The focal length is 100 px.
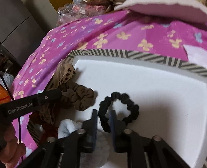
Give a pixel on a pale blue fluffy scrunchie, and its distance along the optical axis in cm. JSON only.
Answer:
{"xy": [68, 128], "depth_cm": 11.6}

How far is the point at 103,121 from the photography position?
140mm

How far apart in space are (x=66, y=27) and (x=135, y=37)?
50.6 centimetres

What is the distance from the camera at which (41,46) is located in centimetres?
50.4

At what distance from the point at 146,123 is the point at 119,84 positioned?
84 mm

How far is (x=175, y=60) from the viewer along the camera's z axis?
127 millimetres

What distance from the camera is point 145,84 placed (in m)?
0.159

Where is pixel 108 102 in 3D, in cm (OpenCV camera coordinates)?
(0.8, 3.0, 15.8)

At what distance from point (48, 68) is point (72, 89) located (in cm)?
16.1

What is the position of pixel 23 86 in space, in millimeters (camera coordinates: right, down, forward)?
(-369, 7, 338)

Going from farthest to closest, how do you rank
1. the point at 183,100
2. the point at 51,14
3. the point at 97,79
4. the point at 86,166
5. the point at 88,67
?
the point at 51,14
the point at 88,67
the point at 97,79
the point at 183,100
the point at 86,166

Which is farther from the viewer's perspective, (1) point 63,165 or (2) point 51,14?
(2) point 51,14

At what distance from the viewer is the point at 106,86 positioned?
0.603 ft

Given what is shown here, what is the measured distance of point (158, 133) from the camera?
0.364 feet

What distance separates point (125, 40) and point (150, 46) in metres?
0.072

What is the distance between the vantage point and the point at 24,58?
89.8 centimetres

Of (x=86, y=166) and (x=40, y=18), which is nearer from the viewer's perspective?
(x=86, y=166)

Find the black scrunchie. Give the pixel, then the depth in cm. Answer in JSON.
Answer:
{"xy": [122, 104], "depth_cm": 15.4}

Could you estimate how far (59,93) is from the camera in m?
0.160
